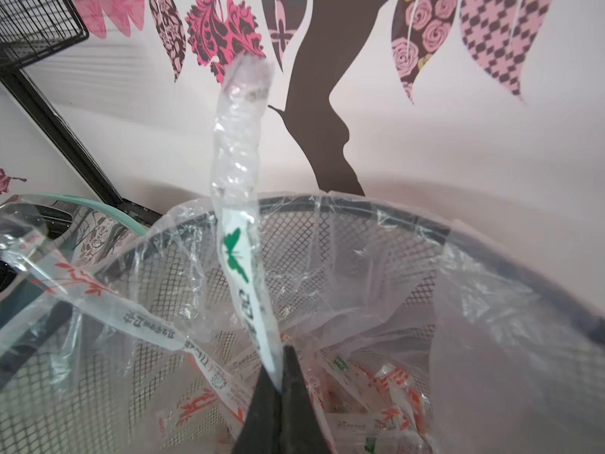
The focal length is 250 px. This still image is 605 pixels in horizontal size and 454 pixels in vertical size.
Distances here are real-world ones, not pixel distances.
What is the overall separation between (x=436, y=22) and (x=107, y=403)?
0.853 ft

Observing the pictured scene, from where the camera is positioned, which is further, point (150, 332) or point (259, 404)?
point (150, 332)

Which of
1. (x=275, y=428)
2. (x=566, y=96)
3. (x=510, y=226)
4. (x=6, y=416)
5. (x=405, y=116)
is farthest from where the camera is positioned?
(x=510, y=226)

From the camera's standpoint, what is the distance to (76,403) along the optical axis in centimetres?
10.6

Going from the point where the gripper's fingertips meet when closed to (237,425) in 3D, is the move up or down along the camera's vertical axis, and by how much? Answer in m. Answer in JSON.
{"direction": "down", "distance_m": 0.066}

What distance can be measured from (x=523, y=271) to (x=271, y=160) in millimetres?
242

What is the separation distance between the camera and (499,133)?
0.589 feet

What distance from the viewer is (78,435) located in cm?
10.7

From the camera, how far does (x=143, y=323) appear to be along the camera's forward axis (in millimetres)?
110

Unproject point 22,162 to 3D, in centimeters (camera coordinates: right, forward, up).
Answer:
(-55.1, 44.8, 11.7)

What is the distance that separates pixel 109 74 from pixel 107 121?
106 millimetres

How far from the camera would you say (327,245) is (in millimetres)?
137

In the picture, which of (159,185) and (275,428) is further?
(159,185)

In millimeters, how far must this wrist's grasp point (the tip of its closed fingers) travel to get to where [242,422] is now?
69

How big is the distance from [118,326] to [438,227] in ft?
0.461

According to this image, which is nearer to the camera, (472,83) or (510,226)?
(472,83)

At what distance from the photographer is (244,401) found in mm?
138

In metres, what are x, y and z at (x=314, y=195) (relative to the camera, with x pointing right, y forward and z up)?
(0.005, 0.126, 0.015)

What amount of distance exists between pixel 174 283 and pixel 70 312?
0.137 ft

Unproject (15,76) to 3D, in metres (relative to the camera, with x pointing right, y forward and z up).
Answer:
(-0.505, 0.393, 0.247)

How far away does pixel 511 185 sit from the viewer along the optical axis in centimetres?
19.8

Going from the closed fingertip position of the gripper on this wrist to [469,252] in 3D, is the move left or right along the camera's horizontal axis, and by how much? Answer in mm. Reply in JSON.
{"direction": "right", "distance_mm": 71}

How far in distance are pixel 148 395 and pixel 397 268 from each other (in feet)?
0.475

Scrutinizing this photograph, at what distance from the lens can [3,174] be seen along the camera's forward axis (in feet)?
1.407

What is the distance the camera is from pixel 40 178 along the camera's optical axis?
18.85 inches

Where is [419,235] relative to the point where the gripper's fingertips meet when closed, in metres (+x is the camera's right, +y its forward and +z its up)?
(0.057, 0.018, 0.045)

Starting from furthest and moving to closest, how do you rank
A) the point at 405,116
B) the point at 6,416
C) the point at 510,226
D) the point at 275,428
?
1. the point at 510,226
2. the point at 405,116
3. the point at 6,416
4. the point at 275,428
